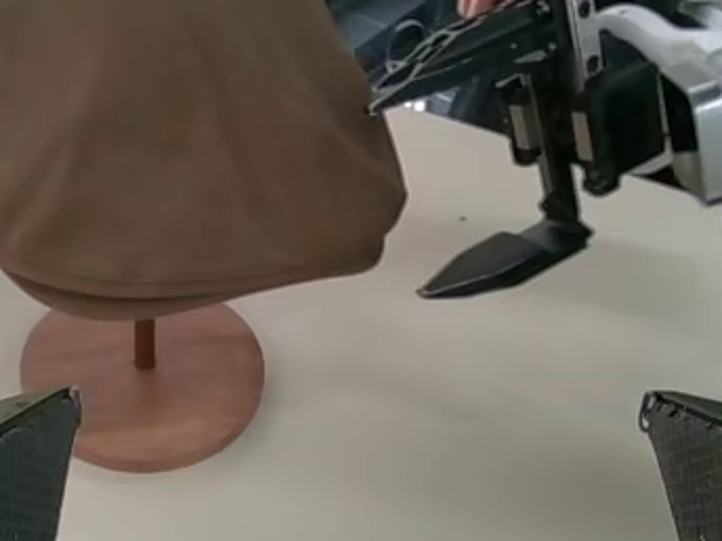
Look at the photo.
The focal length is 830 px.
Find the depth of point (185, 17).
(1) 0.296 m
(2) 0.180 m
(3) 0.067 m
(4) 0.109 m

1

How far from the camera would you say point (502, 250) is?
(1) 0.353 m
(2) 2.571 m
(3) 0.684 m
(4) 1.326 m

1

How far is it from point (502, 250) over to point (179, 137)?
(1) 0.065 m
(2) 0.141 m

2

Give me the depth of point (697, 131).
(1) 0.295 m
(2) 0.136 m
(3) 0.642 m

1

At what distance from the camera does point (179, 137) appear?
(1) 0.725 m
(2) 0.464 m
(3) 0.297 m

3

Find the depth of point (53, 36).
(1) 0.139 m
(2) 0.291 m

2

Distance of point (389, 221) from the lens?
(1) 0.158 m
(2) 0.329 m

2

